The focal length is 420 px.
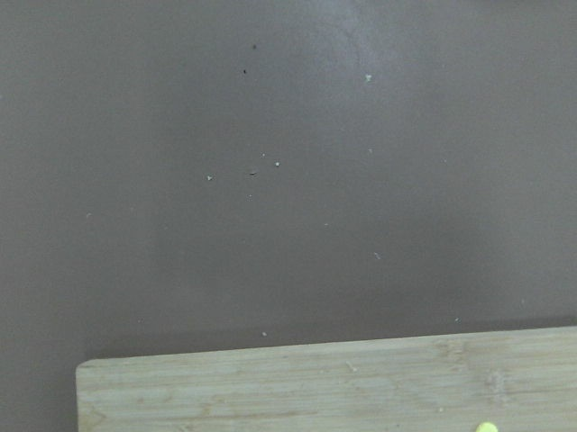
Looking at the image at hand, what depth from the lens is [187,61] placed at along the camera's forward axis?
0.314 m

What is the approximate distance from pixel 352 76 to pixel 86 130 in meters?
0.204

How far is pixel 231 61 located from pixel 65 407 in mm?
279

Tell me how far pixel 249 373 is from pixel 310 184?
13.4cm

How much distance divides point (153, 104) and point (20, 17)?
0.462 ft

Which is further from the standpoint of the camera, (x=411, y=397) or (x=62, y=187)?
(x=62, y=187)

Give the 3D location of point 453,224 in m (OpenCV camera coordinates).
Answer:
(0.110, 0.007, 0.281)

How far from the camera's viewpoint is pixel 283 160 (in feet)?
0.977

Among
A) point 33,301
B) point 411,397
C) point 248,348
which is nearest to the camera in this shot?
point 411,397

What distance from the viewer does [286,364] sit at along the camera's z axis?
0.881 feet

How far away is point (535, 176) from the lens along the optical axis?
0.278 metres

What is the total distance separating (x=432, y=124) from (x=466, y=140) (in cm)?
2.5

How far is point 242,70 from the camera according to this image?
0.308 m

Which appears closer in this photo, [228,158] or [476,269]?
[476,269]

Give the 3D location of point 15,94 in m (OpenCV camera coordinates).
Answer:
(-0.216, -0.096, 0.328)

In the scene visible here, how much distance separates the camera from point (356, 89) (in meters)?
0.297

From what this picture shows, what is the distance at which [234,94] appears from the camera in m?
0.307

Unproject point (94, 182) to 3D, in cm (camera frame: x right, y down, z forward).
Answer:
(-14.7, -2.4, 31.3)

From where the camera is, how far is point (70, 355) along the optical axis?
301 millimetres

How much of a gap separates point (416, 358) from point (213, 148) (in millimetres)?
198

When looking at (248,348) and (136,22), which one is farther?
(136,22)

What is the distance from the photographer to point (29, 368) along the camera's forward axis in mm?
304

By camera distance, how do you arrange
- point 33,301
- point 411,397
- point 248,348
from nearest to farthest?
point 411,397
point 248,348
point 33,301
